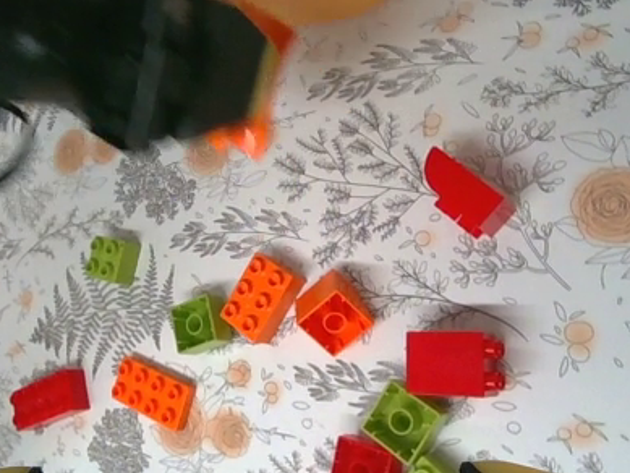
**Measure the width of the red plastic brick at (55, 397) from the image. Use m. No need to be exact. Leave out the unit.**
0.03

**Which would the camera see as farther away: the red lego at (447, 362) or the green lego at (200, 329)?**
green lego

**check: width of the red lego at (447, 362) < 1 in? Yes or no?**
No.

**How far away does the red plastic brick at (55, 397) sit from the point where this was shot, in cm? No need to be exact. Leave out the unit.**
47

